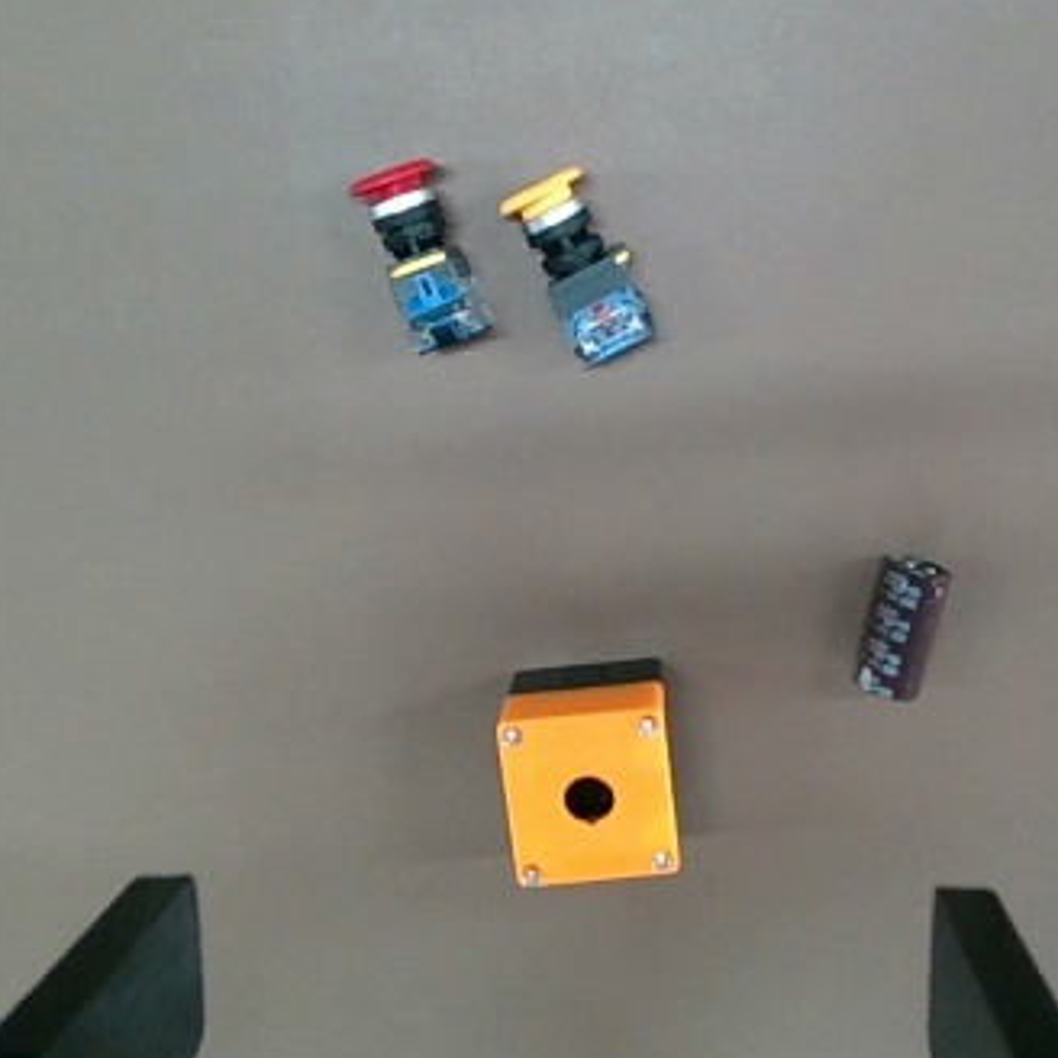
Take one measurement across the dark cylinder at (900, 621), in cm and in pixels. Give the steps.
Real size ≈ 6.6 cm
Edges: (880, 694), (919, 558)
Apparent size = √((919 - 880)² + (694 - 558)²) = 141 px
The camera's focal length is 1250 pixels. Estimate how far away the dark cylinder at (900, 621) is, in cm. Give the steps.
Distance from the camera = focal length × real size / apparent size = 1250 × 6.6 / 141 = 58.5 cm
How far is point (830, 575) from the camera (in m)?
0.58
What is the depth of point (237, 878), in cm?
61.2
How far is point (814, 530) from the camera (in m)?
0.58
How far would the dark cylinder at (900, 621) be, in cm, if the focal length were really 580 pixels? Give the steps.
Distance from the camera = focal length × real size / apparent size = 580 × 6.6 / 141 = 27.1 cm
